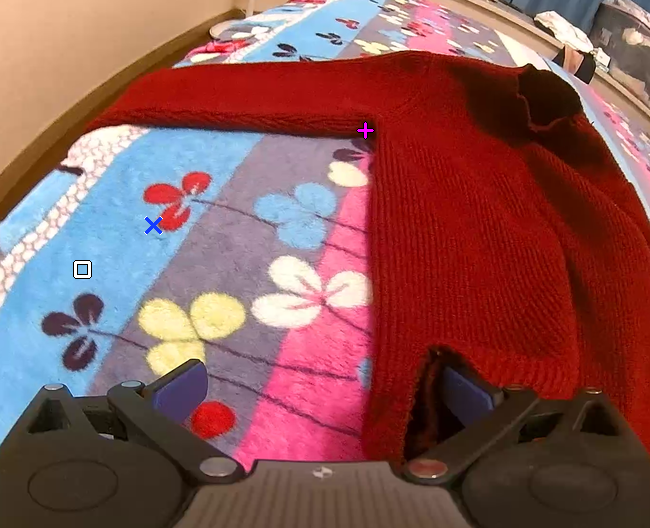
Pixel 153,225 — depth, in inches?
9.8 inches
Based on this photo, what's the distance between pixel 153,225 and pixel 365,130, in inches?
9.3 inches
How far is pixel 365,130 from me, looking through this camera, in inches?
14.3 inches
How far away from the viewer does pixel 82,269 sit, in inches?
8.4 inches
